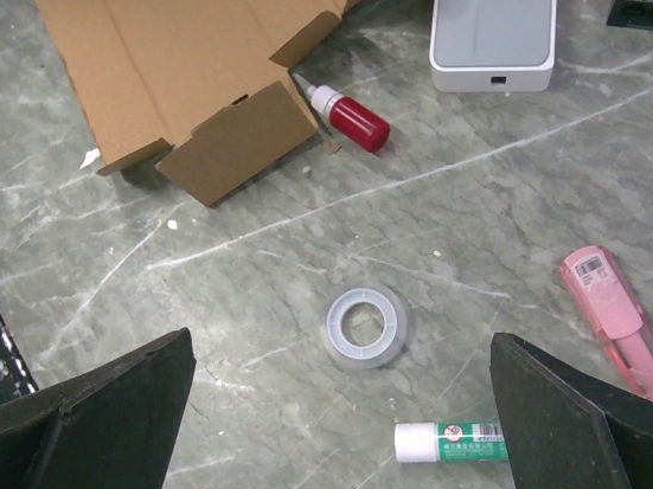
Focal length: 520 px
Should the camera swing right or left to carry the paper box located at (179, 64) away from the centre of the view?
A) right B) left
A)
If you stood in front of the camera looking at it, would the paper box located at (179, 64) be on your right?
A) yes B) no
A)
